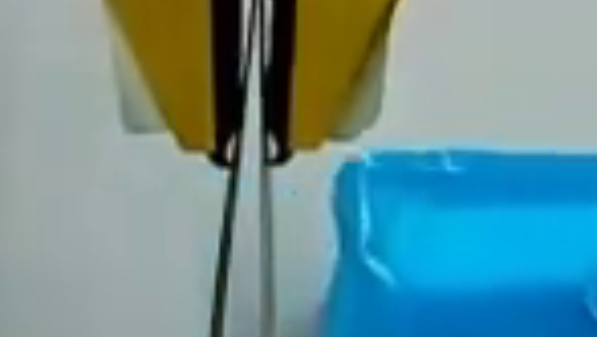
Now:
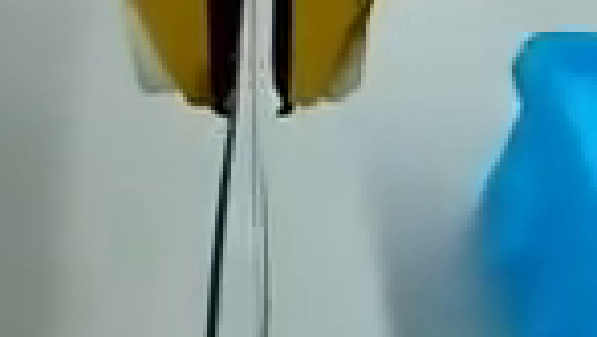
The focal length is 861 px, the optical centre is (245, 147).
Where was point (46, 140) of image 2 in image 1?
out of view
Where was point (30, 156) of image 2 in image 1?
out of view
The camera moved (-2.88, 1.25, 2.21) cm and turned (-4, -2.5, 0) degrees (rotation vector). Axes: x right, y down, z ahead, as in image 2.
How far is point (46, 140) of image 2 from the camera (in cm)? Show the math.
Match in image 1: out of view, so can't triangulate
Estimated depth ≈ 22.3 cm
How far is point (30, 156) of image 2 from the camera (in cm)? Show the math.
Match in image 1: out of view, so can't triangulate
Estimated depth ≈ 21.8 cm
